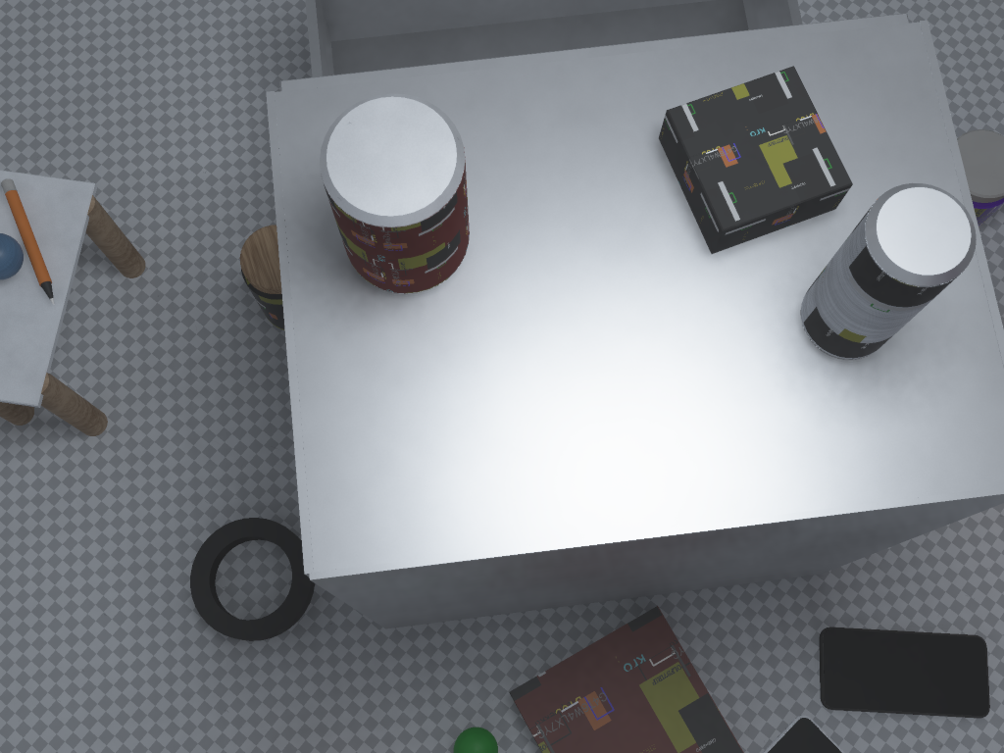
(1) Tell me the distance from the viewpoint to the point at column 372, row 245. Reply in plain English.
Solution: The camera is 625 mm from the point at column 372, row 245.
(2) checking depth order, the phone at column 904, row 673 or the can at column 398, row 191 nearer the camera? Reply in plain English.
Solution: Closer: the can
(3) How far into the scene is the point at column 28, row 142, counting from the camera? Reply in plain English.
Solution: Around 1231 mm.
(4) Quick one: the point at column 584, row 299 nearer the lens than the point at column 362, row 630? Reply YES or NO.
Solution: YES
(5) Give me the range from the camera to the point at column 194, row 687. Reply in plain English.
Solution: It's about 1088 mm away.
